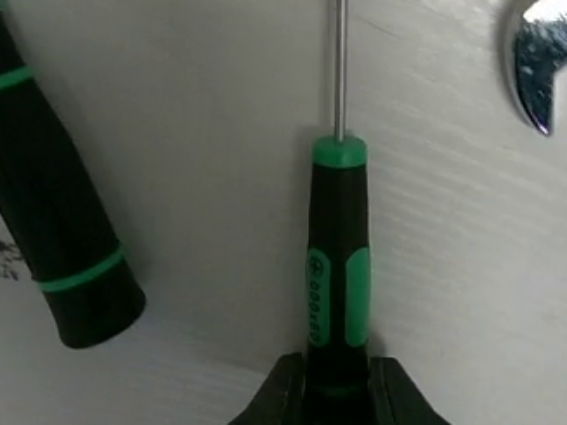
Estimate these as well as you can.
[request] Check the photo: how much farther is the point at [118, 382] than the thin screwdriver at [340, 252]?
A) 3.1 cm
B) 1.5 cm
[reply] A) 3.1 cm
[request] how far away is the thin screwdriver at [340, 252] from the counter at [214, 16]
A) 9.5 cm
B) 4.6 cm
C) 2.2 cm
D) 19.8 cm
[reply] B) 4.6 cm
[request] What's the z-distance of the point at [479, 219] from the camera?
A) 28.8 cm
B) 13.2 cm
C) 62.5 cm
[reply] B) 13.2 cm
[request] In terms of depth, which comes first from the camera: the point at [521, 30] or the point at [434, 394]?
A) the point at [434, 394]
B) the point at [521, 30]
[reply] B) the point at [521, 30]
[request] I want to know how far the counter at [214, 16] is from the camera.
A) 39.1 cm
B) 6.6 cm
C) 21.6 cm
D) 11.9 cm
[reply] D) 11.9 cm
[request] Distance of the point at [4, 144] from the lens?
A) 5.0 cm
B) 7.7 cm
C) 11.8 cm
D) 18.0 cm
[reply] C) 11.8 cm
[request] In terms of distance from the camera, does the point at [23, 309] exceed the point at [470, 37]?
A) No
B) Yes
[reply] B) Yes
